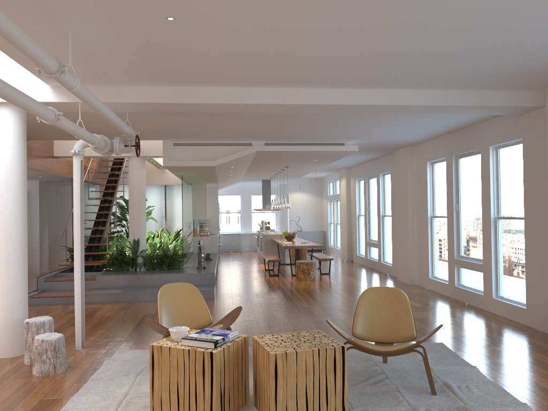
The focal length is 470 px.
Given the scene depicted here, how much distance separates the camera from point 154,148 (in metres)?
9.17

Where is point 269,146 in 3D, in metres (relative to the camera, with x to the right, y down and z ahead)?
(-0.07, -1.03, 8.28)

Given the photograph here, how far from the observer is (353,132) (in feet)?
25.0

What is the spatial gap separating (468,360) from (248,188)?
14.1 m

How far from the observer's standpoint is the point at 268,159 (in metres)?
9.67

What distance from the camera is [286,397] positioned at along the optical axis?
3.16 m

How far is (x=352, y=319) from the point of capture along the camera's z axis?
20.8 ft

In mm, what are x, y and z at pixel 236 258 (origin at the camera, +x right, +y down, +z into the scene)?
(-1190, 1687, 15188)

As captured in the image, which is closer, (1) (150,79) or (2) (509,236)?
(1) (150,79)

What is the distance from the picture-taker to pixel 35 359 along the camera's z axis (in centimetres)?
434

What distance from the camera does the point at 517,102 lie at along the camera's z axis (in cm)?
542

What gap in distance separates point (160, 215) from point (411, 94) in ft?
31.4

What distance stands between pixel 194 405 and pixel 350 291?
569 cm

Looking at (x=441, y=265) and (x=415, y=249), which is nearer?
(x=441, y=265)

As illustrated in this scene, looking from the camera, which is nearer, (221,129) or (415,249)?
(221,129)

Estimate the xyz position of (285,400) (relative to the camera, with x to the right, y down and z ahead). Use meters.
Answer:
(0.08, 1.29, 3.15)

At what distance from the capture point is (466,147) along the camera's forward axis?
287 inches

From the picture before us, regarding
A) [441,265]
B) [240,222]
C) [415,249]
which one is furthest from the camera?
[240,222]

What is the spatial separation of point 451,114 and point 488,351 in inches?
110

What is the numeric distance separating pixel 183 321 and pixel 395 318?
6.70 ft

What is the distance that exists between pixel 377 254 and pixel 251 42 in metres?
8.96

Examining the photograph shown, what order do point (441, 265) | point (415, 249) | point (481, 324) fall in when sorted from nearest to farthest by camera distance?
point (481, 324)
point (441, 265)
point (415, 249)

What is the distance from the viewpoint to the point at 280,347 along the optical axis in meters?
3.28
